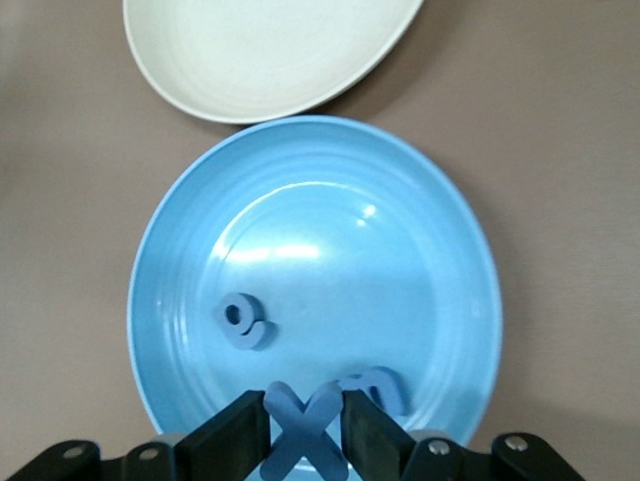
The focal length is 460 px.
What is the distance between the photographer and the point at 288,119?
23.3 centimetres

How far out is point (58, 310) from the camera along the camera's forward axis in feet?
1.031

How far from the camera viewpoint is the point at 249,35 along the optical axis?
27.3cm

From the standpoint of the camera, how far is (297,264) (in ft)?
0.803

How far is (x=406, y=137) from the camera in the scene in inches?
9.22

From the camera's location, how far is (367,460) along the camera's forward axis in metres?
0.109

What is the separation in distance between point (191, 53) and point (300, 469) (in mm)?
248

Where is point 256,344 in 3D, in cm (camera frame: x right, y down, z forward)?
(-3.3, 5.4, 23.9)

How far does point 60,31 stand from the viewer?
34.2cm

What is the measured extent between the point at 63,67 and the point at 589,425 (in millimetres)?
396

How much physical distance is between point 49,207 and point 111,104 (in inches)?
3.38

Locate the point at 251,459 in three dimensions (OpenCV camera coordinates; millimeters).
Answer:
(-20, 64, 134)

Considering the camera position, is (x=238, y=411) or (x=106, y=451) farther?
(x=106, y=451)

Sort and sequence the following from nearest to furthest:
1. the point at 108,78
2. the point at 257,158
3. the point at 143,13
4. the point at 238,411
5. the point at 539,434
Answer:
the point at 238,411
the point at 539,434
the point at 257,158
the point at 143,13
the point at 108,78

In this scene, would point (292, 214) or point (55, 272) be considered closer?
point (292, 214)

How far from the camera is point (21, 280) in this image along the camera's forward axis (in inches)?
12.99

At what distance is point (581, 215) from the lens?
201 mm

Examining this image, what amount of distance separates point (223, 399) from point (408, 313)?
114 millimetres

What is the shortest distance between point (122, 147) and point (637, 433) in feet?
1.071

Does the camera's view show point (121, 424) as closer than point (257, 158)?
No

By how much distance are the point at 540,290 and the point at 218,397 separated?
0.177 meters

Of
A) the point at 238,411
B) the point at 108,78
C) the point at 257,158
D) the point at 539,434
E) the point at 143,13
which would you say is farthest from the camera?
the point at 108,78

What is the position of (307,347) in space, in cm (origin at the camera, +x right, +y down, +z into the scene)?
(-0.6, 5.6, 23.7)
